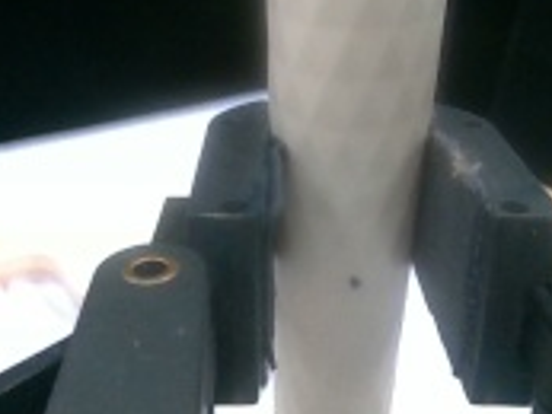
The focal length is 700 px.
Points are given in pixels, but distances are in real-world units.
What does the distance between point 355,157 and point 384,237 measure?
0.045ft

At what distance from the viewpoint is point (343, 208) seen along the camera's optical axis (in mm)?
94

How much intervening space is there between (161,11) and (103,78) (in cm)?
16.2

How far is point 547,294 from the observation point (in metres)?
0.08

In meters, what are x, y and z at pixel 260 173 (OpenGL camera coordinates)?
(-0.002, 0.004, -0.085)

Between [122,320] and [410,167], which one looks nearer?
[122,320]

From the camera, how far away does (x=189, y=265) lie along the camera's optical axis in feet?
0.24

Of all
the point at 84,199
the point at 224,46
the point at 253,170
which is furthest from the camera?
the point at 224,46

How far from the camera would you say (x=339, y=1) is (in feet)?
0.27

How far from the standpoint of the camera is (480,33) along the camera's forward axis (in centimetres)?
142.4

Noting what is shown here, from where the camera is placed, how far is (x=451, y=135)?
0.09 meters

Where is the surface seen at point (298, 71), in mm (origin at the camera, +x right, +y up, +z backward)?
(3, 17, -88)

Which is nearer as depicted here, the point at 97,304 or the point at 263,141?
the point at 97,304

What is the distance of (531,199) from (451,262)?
0.047 feet

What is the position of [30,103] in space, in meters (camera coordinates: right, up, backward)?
(-0.416, 0.177, -1.173)

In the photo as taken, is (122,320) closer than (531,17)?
Yes

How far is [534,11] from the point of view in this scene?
137.7 cm

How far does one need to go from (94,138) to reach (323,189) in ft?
1.55

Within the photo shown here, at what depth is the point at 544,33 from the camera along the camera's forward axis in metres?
1.41

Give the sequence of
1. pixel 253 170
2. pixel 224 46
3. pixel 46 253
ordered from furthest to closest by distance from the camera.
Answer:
pixel 224 46 → pixel 46 253 → pixel 253 170

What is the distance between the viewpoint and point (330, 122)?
89mm

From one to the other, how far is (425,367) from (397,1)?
281 millimetres
